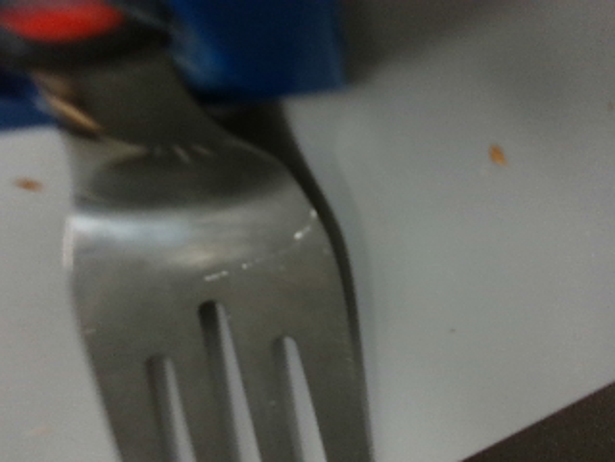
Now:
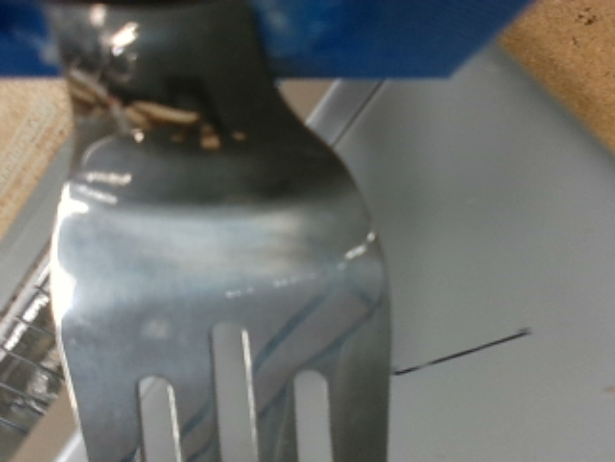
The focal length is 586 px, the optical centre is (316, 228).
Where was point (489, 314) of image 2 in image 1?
out of view
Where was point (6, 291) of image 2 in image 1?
out of view
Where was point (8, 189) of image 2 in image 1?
out of view
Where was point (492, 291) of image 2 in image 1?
out of view
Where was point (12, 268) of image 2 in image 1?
out of view
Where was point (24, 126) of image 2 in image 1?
out of view
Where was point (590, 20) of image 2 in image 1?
out of view
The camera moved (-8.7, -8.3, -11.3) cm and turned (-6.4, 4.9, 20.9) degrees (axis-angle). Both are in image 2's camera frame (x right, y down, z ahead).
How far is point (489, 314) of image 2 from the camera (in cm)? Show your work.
In image 1: out of view, so can't triangulate
Depth ≈ 18.2 cm
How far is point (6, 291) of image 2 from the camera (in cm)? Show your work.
In image 1: out of view, so can't triangulate
Depth ≈ 33.4 cm
